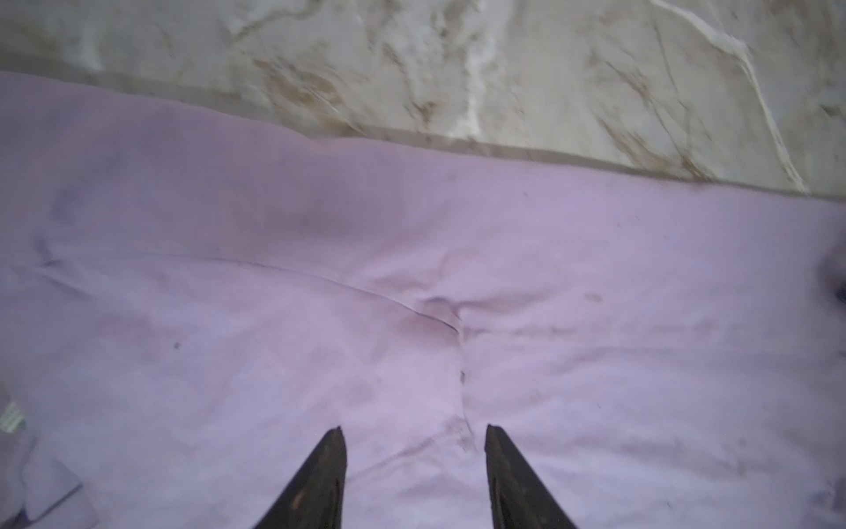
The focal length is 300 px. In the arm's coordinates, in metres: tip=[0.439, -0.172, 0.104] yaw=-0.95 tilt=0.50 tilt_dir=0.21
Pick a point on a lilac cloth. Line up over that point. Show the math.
Lilac cloth: pixel (257, 285)
Spot straight below the gripper: (382, 364)
Error right in the image ≈ -0.070 m
Error up in the image ≈ 0.046 m
Image right, in the arm's axes = (cos(yaw), sin(yaw)) = (cos(-0.95), sin(-0.95)) = (0.582, -0.813)
Image up, in the arm's axes = (-sin(yaw), cos(yaw)) = (0.813, 0.582)
Move = error right × image right + error up × image up = -0.070 × (0.582, -0.813) + 0.046 × (0.813, 0.582) = (-0.003, 0.084) m
Goal = tip + move = (0.439, -0.172) + (-0.003, 0.084) = (0.436, -0.088) m
Length of the move = √((-0.003)² + 0.084²) = 0.084 m
Already lined up (within 0.02 m)? 0.084 ≥ 0.02, so no
